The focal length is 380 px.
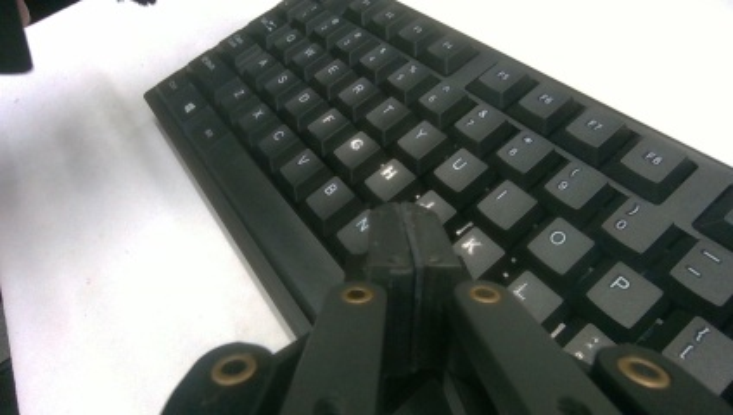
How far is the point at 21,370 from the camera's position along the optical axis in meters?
0.14

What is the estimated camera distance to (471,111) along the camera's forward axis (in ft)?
0.44

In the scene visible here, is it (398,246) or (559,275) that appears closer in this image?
(398,246)

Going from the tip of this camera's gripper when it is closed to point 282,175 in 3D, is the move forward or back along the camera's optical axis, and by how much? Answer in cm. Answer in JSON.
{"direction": "forward", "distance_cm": 2.8}

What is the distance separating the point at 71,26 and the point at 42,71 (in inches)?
2.03

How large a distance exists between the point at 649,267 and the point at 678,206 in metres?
0.02

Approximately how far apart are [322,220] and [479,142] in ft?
0.20

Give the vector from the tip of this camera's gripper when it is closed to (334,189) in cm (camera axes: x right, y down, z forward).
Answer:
(-2.0, -1.3, 1.8)

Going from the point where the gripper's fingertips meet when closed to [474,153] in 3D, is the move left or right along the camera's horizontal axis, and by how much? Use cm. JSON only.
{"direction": "right", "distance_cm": 2.9}

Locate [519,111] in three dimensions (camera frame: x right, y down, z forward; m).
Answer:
(0.054, -0.034, 0.132)

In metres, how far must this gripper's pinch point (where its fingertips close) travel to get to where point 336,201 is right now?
0.03

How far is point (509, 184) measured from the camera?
0.12 m

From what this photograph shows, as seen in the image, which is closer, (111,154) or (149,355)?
(149,355)

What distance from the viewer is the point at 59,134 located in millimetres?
215

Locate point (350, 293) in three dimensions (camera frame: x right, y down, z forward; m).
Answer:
(-0.003, 0.016, 0.069)

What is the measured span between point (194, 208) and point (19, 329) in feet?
0.27

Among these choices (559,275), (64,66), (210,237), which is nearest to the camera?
(559,275)

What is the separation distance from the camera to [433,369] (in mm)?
80

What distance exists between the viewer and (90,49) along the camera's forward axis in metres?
0.26

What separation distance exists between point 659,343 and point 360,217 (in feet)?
0.28

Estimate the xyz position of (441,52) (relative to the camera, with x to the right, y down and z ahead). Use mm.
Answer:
(31, -63, 153)

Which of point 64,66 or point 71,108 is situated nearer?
point 71,108

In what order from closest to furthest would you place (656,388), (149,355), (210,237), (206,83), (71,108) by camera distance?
(656,388) → (149,355) → (210,237) → (206,83) → (71,108)

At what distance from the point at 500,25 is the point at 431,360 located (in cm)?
17.8

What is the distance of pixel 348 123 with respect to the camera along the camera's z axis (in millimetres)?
145

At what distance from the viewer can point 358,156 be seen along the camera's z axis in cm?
13.6

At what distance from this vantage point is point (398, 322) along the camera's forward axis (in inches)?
2.93
